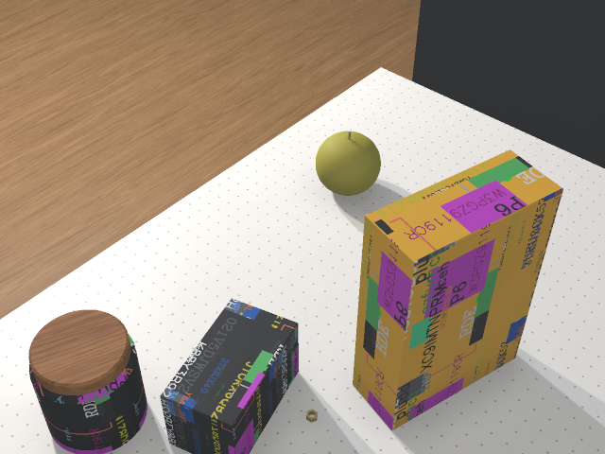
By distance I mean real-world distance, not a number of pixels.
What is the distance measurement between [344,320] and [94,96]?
5.394ft

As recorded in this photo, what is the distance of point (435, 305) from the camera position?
0.649 m

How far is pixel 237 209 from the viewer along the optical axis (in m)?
0.958

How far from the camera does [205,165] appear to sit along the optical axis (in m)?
2.065

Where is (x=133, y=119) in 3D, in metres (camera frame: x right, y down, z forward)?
(-0.450, -0.286, 2.208)

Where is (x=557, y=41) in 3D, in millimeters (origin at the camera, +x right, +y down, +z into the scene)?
(334, -244, 1086)

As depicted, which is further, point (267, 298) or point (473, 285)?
point (267, 298)

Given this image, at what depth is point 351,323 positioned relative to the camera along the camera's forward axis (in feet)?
2.733

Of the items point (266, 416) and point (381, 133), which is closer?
point (266, 416)

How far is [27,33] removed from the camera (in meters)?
2.534

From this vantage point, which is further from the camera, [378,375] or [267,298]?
[267,298]

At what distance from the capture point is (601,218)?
948 millimetres

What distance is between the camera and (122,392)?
0.683 m

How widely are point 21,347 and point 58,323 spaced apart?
0.134 metres

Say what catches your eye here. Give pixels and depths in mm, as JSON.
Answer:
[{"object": "box", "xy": [232, 381], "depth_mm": 692}]

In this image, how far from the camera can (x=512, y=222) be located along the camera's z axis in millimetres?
640

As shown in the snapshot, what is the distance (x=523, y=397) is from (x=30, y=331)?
1.580 feet

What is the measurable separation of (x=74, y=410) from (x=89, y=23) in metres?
2.121
